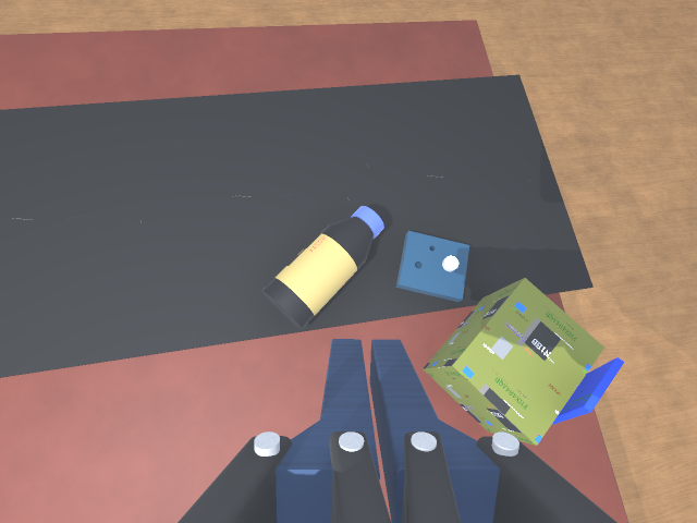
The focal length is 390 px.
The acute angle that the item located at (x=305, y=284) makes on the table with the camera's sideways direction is 48 deg.
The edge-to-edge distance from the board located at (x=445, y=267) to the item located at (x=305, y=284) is 2.7 centimeters.
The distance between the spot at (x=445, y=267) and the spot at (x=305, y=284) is 13.5 centimeters.
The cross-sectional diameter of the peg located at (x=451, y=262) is 1.4 centimeters.
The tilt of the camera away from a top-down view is 18 deg.
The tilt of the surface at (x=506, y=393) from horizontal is 0 deg.
